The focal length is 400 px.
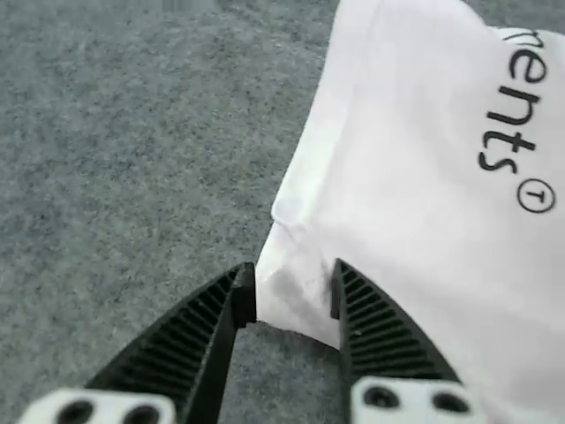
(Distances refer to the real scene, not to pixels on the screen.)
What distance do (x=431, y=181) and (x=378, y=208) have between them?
0.075ft

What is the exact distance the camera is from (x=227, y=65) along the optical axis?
0.605 ft

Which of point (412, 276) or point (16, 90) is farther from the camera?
point (16, 90)

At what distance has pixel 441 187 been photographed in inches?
6.03

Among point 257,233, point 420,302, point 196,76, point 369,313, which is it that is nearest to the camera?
point 369,313

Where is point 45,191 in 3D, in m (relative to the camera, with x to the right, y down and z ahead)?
(-0.102, -0.008, 0.180)

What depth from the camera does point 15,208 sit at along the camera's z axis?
0.179 m

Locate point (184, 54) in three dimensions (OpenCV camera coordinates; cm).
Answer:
(-4.2, -7.2, 18.9)

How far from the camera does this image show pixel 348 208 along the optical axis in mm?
154

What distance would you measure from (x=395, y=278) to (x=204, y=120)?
0.104 meters

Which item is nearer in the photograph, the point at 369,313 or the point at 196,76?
the point at 369,313

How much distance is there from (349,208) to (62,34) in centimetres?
16.5

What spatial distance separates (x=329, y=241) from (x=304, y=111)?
0.195ft

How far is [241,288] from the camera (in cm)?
11.7

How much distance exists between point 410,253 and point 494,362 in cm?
4.4

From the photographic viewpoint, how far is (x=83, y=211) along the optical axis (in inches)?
6.89

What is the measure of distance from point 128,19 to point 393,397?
0.199 m

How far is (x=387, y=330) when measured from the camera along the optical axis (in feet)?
0.309

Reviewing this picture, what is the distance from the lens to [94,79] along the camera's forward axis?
7.51 inches

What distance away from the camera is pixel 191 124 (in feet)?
0.588

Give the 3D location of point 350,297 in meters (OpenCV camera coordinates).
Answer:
(0.021, 0.025, 0.111)

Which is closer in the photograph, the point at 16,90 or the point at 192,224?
the point at 192,224

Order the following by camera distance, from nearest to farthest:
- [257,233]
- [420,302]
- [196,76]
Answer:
1. [420,302]
2. [257,233]
3. [196,76]
